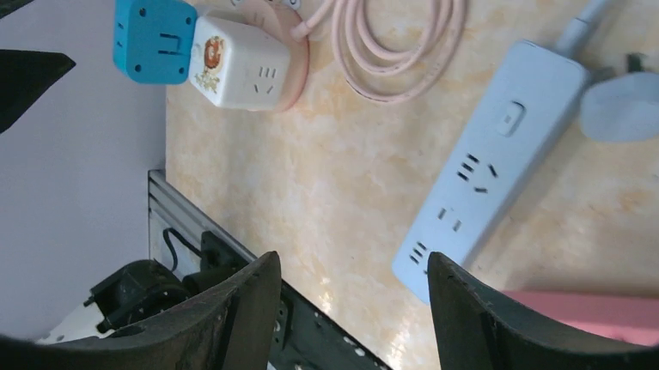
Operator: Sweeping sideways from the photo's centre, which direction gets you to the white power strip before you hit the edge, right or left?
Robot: Right.
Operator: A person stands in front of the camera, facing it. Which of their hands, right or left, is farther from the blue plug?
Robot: Left.
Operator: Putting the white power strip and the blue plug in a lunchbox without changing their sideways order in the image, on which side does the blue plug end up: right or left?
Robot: Left.
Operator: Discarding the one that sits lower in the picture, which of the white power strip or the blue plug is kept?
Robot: The blue plug.
